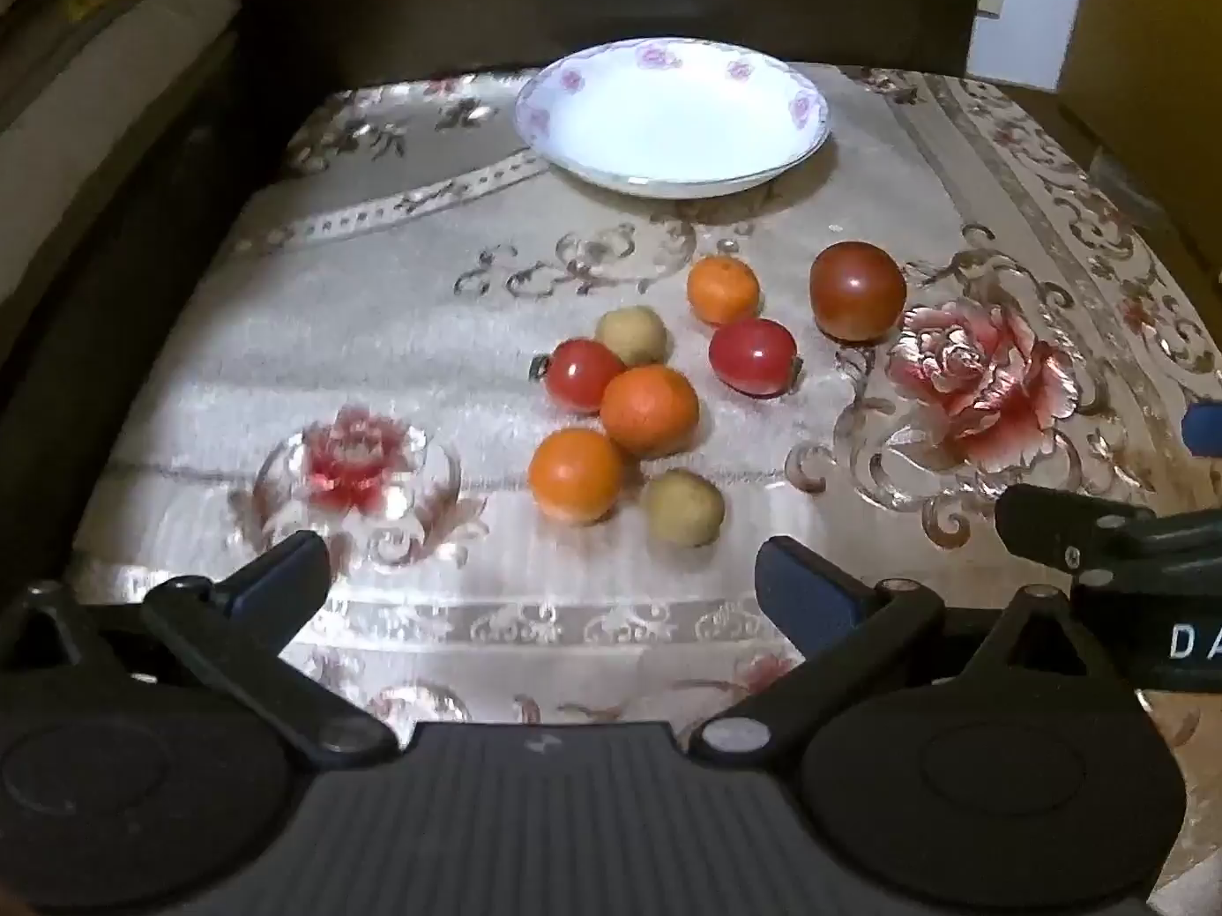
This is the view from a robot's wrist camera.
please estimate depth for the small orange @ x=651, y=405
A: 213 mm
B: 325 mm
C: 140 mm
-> A
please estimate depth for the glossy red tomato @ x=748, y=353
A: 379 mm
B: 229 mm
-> B
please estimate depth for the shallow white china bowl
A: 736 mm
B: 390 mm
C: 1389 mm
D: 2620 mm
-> B
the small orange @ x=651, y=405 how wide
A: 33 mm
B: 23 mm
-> A
